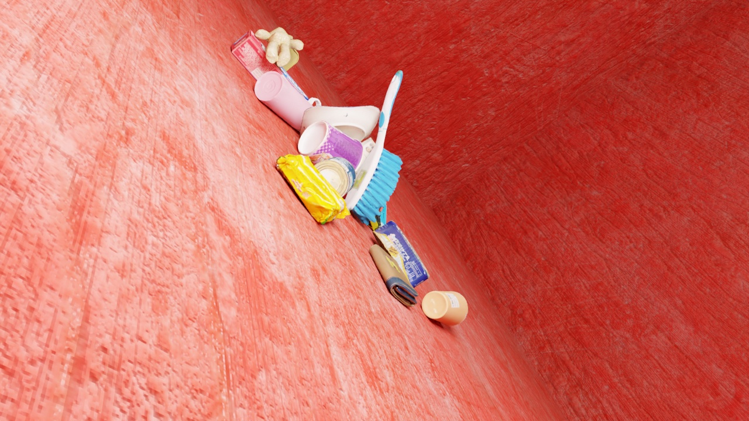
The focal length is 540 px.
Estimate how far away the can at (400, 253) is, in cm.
113.2
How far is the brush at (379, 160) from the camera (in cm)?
112.1
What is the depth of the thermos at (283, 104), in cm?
114.4
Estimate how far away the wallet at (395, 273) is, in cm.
102.8
